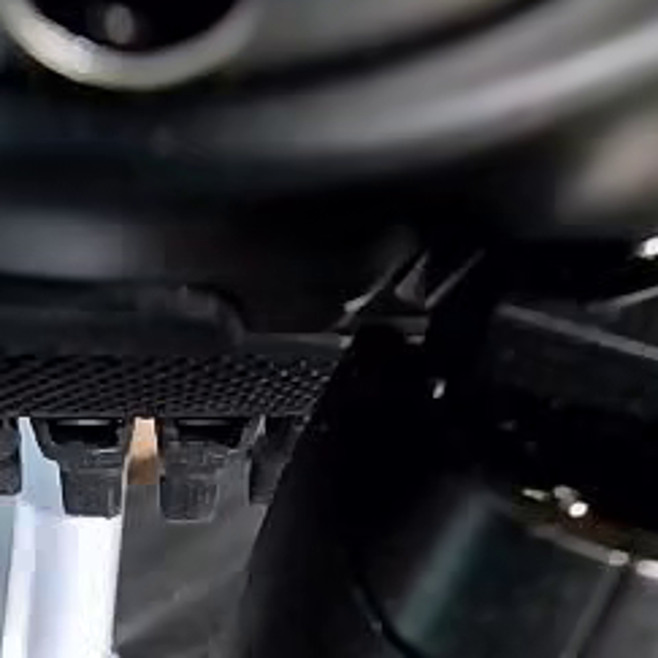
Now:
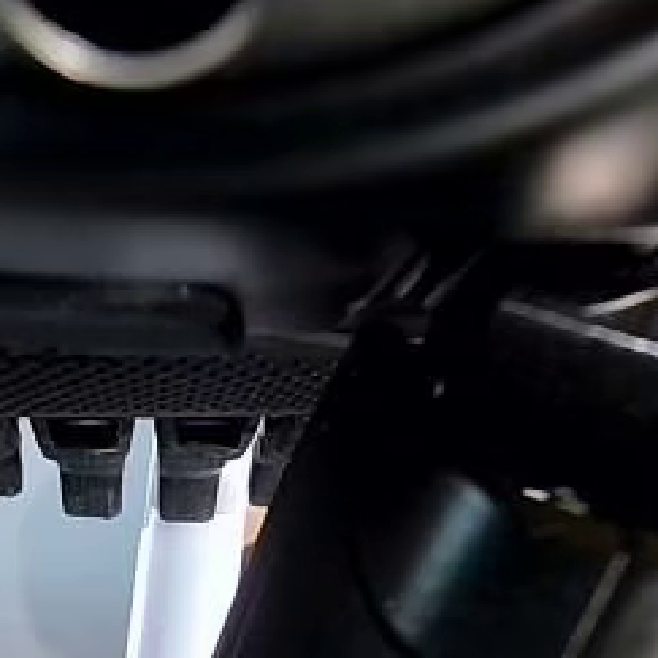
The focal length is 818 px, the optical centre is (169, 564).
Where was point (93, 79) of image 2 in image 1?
on the gripper
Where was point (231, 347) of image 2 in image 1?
on the gripper
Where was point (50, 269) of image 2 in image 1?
on the gripper
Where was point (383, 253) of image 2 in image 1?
on the gripper
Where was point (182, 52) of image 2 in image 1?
on the gripper
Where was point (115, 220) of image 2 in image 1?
on the gripper
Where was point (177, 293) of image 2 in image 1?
on the gripper
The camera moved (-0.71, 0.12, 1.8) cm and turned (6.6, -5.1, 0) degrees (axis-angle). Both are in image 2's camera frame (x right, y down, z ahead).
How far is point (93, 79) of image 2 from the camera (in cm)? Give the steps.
Match in image 1: it moves with the camera, so can't triangulate
Depth: about 4.7 cm
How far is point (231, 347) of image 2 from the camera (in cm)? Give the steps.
Match in image 1: it moves with the camera, so can't triangulate
Depth: about 6.8 cm
